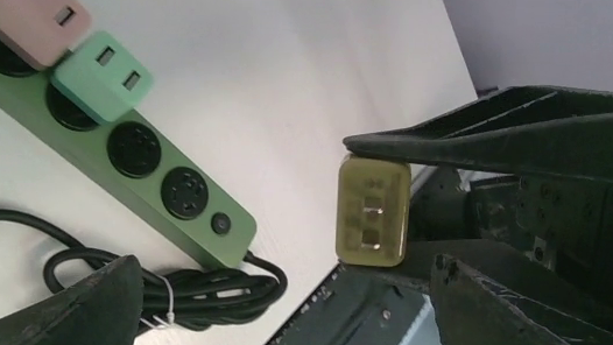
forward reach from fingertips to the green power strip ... 14.5 centimetres.
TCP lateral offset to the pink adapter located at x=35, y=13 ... Left 12.2 centimetres.
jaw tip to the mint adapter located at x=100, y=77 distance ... 17.0 centimetres.
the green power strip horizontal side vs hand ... Left.
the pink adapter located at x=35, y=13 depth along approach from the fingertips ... 14.4 centimetres.
